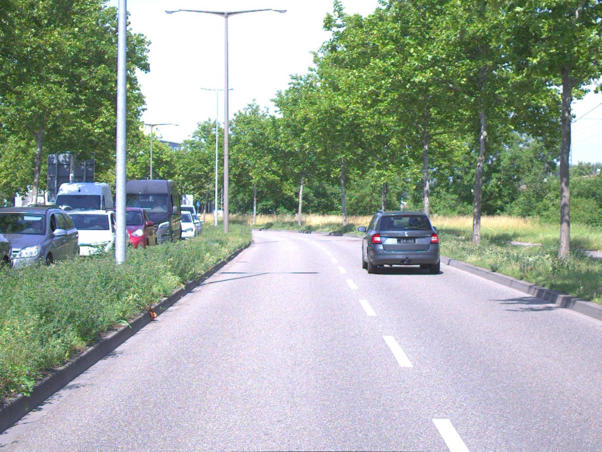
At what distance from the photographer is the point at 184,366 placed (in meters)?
12.9

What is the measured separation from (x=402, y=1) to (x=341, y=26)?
2.90m

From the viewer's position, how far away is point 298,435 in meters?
8.86

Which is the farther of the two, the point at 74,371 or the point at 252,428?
the point at 74,371

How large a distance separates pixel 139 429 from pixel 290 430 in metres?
1.07

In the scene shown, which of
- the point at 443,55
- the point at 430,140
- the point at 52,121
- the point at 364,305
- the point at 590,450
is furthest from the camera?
the point at 430,140

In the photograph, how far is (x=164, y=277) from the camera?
1858cm

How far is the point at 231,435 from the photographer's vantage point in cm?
886

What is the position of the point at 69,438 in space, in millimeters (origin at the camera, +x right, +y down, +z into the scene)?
(-1578, 1433, 8796)

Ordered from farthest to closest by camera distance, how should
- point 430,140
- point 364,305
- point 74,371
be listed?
point 430,140
point 364,305
point 74,371

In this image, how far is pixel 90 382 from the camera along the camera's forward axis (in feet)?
38.7

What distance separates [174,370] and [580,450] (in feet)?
17.1

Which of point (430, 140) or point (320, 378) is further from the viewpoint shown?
point (430, 140)

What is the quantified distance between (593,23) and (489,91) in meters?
13.2

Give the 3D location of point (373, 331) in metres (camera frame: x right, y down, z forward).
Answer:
(0.92, 1.33, 16.38)

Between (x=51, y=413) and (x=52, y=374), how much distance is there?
0.78 metres

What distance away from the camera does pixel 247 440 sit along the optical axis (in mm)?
8670

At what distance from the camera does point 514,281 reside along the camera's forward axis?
25.5 m

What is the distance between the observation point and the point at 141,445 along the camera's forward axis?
855 cm

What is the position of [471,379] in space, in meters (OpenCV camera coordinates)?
(1.56, 1.40, 11.80)

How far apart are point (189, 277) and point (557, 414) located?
13.5 metres

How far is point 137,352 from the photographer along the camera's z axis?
1421cm
